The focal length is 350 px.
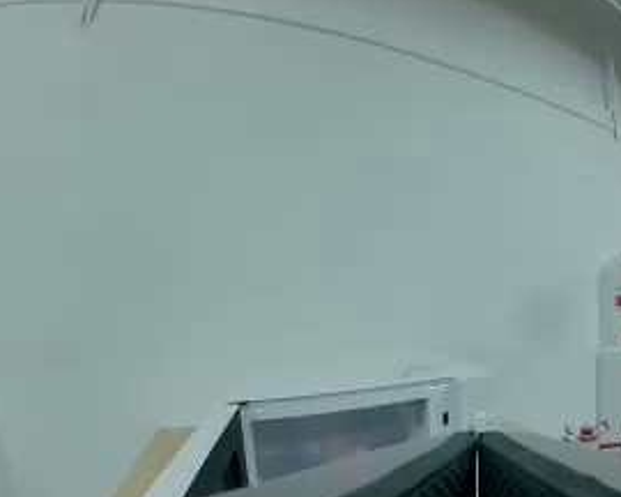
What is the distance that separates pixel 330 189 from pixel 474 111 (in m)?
0.71

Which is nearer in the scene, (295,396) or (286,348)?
(295,396)

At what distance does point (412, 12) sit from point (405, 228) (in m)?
0.94

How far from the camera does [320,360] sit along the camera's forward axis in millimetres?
1086

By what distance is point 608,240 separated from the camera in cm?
132.9

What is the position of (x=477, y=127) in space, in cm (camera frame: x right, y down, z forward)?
(64.3, -51.4, 127.2)

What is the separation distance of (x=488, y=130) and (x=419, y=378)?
1.18 meters

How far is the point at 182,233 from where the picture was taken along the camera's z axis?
1.08 meters

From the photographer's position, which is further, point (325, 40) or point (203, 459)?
point (325, 40)

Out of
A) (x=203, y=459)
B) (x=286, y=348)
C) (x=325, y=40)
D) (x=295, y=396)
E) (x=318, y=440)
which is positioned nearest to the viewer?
(x=203, y=459)

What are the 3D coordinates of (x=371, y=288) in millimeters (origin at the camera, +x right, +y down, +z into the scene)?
(192, 131, 1135)

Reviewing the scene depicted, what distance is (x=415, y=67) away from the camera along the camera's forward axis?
126.3 cm

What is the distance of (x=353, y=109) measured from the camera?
1200mm

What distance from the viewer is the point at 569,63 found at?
143.4 cm

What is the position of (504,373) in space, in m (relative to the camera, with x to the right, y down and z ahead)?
(0.723, 0.506, 1.157)

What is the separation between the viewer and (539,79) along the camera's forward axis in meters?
1.37

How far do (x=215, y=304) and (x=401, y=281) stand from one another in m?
0.58

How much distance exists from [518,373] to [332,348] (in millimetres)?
772

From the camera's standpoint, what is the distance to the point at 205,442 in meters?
0.34

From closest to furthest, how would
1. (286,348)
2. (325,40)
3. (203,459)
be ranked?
(203,459) < (286,348) < (325,40)

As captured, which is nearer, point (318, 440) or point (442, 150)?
point (318, 440)

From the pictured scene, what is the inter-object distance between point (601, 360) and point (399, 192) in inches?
50.76

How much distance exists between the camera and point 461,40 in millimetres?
1315
